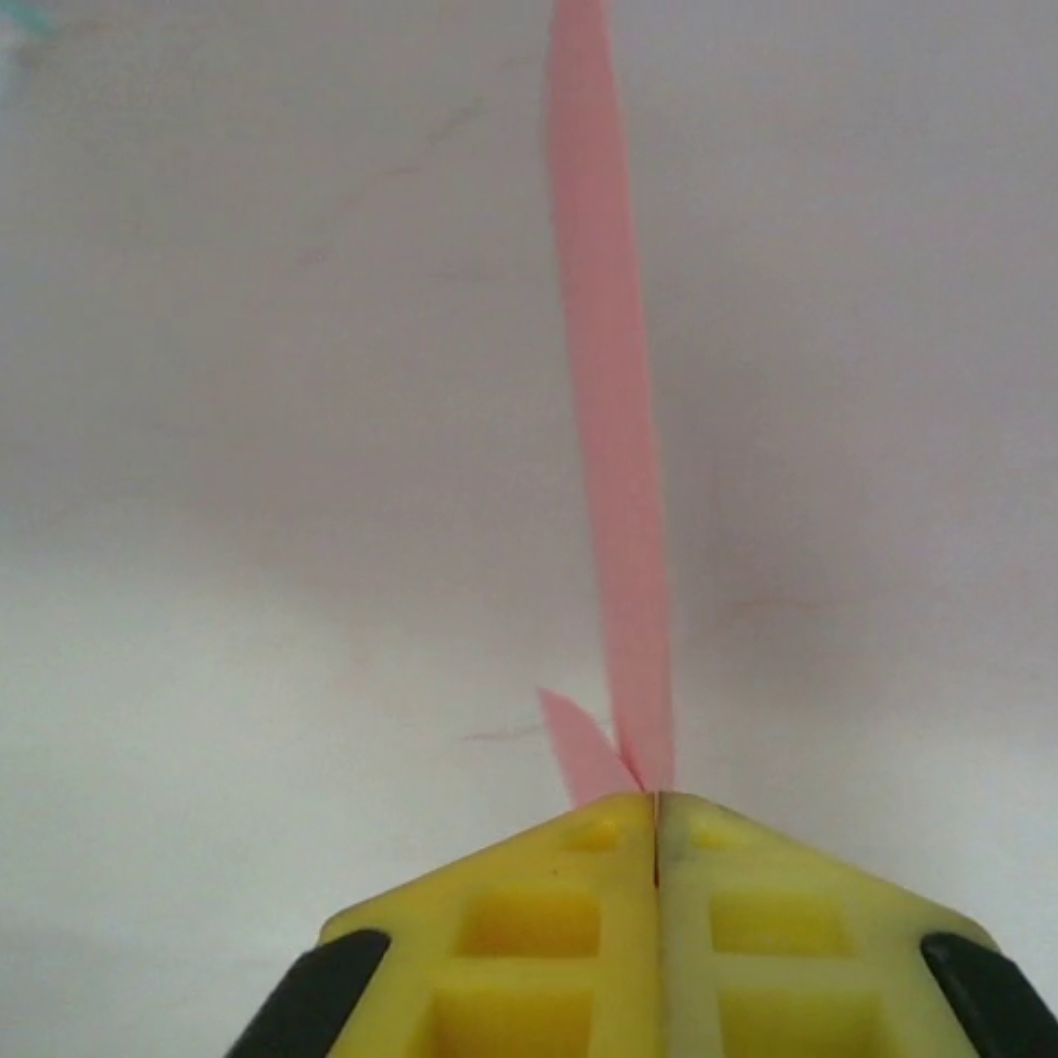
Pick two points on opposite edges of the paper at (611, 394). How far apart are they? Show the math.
Physical size ≈ 2.0 cm
Opposite edges: (576, 398), (649, 390)
Size in pixels = √((649 − 576)² + (398 − 390)²) = 73 px
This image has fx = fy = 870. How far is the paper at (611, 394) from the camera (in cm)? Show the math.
Depth = focal length × physical size / size in pixels = 870 × 2.0 / 73 = 23.8 cm
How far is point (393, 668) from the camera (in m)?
0.243
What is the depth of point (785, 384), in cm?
23.3
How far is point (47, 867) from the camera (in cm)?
25.4
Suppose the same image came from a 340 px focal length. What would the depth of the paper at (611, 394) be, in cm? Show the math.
Depth = focal length × physical size / size in pixels = 340 × 2.0 / 73 = 9.3 cm
